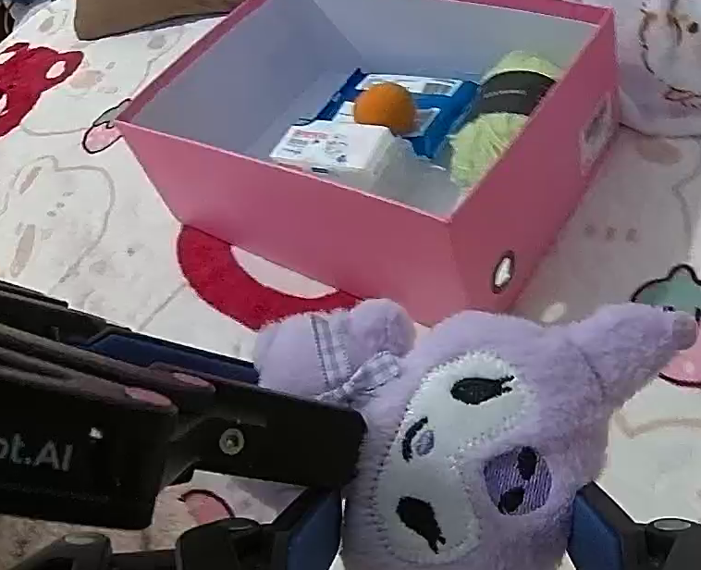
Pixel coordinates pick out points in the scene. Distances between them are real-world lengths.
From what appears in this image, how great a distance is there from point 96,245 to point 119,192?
6.6 centimetres

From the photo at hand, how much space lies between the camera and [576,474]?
12.9 cm

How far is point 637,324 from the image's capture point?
143 mm

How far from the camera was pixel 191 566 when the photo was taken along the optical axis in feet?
0.275

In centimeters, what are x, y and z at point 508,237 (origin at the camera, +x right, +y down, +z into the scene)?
(8.4, -2.6, 36.3)

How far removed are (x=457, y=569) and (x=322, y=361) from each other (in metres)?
0.055

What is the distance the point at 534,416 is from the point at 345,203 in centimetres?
23.7

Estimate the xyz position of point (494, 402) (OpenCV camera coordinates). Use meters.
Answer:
(0.029, 0.024, 0.135)

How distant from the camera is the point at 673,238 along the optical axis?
1.286ft

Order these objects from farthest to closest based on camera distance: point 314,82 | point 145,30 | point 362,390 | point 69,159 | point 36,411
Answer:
point 145,30, point 69,159, point 314,82, point 362,390, point 36,411

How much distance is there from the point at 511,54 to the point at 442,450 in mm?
376

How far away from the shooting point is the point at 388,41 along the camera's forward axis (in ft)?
1.749

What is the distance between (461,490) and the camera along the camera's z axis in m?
0.127

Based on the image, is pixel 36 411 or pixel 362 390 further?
pixel 362 390

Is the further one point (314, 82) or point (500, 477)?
point (314, 82)

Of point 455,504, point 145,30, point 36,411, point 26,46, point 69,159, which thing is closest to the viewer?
point 36,411

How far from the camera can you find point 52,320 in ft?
0.535

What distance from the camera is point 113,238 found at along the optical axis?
550mm

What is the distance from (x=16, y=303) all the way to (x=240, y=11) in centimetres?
42.3

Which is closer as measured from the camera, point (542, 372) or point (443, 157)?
point (542, 372)

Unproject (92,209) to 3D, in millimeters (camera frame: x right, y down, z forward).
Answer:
(-232, -70, 588)

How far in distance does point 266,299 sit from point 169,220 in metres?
0.142

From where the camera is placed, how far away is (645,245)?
0.396 metres
